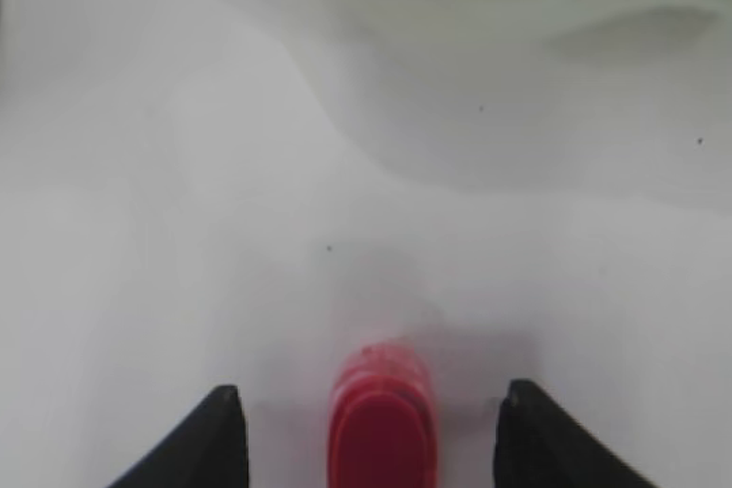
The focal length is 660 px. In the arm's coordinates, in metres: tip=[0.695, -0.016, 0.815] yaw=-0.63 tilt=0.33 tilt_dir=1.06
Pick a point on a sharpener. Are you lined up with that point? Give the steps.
Sharpener: at (383, 472)
Going straight down, the gripper lands at: (366, 401)
Offset right in the picture: about 0.002 m
Offset up in the picture: about -0.010 m
Picture right, in the arm's axes = (cos(yaw), sin(yaw)) = (cos(-0.63), sin(-0.63)) = (0.808, -0.589)
Picture up, in the arm's axes = (-sin(yaw), cos(yaw)) = (0.589, 0.808)
Move = offset right * picture right + offset up * picture up = 0.002 * (0.808, -0.589) + (-0.010) * (0.589, 0.808) = (-0.004, -0.009) m
Target = tip + move = (0.695, -0.016) + (-0.004, -0.009) = (0.691, -0.025) m
Distance to move = sqrt((-0.004)^2 + (-0.009)^2) = 0.010 m
Lined up (within 0.02 m)? 0.010 < 0.02, so yes
